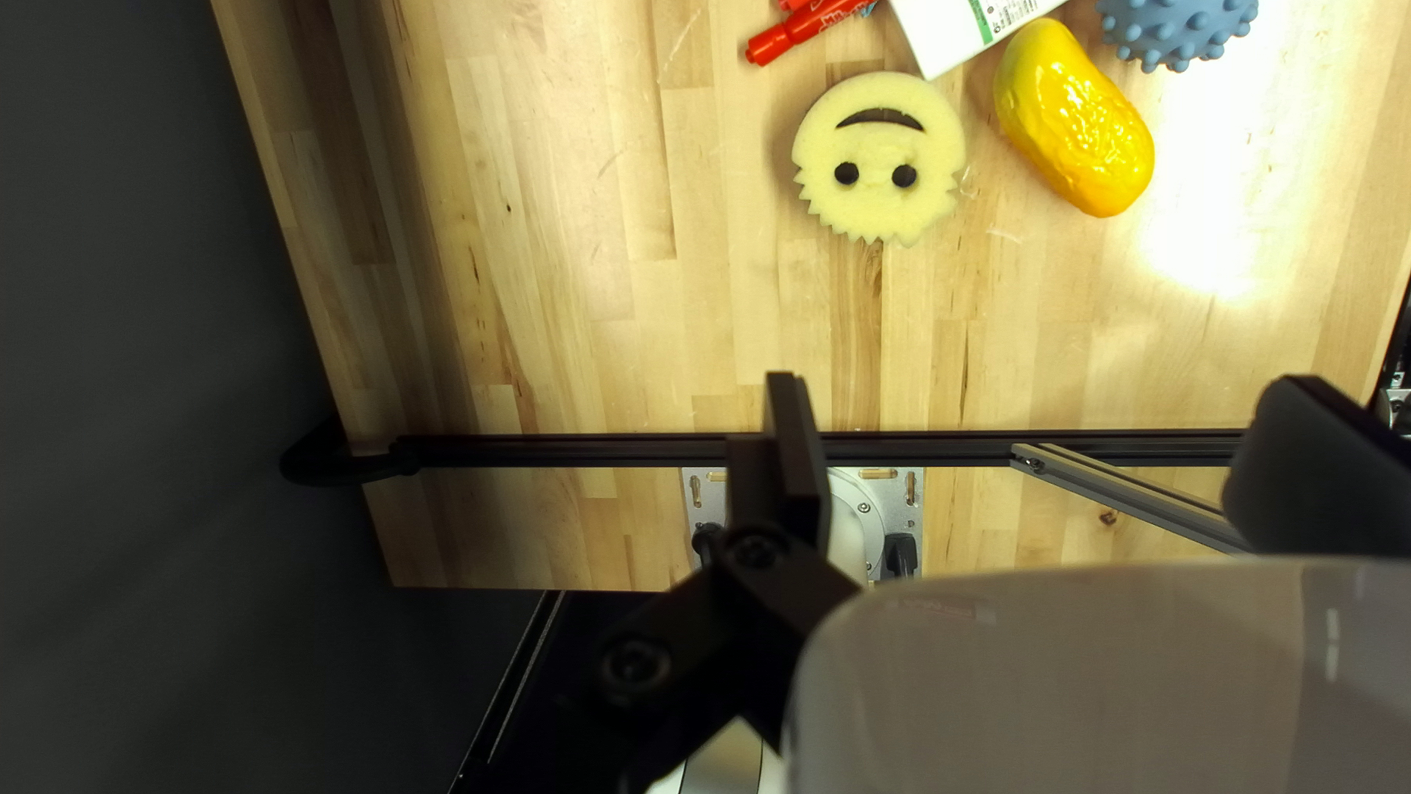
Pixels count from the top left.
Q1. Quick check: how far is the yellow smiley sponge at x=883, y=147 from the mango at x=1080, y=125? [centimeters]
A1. 10.7cm.

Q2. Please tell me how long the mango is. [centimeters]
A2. 11.4cm.

